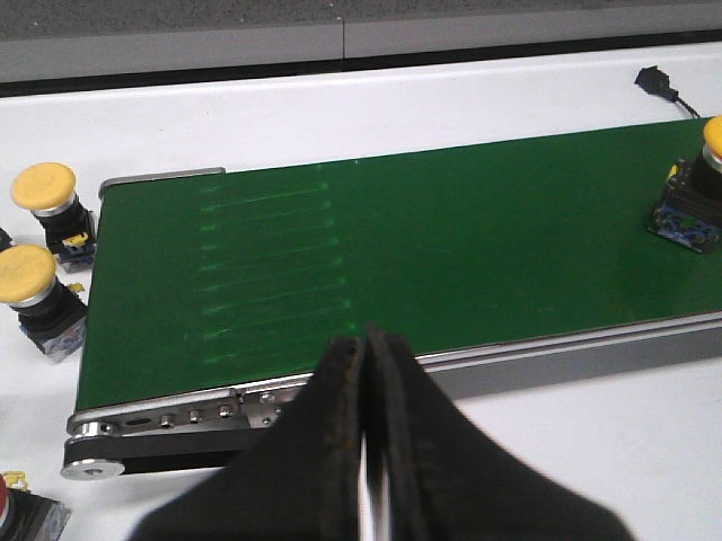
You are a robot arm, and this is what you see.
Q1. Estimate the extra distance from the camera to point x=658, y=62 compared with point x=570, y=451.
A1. By about 224 mm.

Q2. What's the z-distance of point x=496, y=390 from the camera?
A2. Roughly 349 mm from the viewpoint.

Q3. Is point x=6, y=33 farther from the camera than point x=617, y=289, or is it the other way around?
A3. Point x=6, y=33 is farther.

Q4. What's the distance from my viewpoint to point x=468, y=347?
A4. Somewhere near 296 mm.

